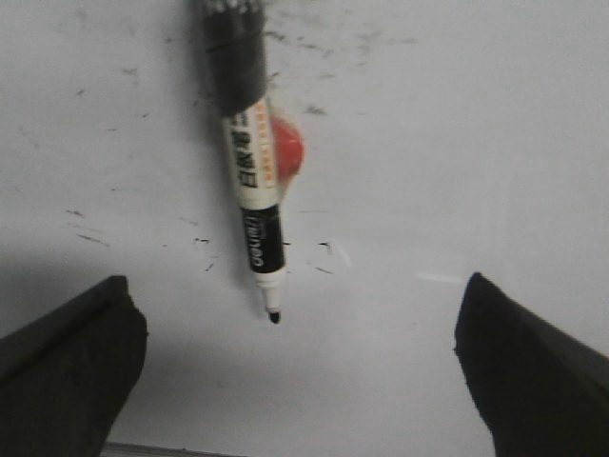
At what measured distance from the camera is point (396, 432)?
26.7 cm

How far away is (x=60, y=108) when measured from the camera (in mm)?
177

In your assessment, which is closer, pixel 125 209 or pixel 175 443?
pixel 125 209

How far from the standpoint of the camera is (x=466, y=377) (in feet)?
0.368

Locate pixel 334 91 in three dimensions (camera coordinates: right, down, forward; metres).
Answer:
(0.011, -0.043, 0.174)

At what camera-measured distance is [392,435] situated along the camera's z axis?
268 mm

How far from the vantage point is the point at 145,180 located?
0.191 metres

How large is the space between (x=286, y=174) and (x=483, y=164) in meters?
0.080

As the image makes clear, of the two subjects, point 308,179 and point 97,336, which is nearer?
point 97,336

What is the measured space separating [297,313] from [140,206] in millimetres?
88

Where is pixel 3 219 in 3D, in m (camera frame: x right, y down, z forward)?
(-0.127, 0.005, 0.199)

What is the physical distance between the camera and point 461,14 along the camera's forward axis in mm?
162

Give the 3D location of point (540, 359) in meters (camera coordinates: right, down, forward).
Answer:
(0.042, 0.027, 0.084)

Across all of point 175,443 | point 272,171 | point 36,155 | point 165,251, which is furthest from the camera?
point 175,443

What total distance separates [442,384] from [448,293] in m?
0.060

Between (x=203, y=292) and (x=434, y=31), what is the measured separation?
147mm

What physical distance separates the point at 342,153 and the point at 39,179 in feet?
0.403

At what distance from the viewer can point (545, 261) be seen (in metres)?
0.208

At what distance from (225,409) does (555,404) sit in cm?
21.4

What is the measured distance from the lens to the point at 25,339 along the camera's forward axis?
0.078 m

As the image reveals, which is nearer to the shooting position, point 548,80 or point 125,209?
point 548,80

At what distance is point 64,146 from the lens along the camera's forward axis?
0.603 feet

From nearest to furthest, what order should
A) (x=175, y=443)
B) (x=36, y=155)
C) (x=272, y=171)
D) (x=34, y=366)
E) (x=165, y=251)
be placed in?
1. (x=34, y=366)
2. (x=272, y=171)
3. (x=36, y=155)
4. (x=165, y=251)
5. (x=175, y=443)
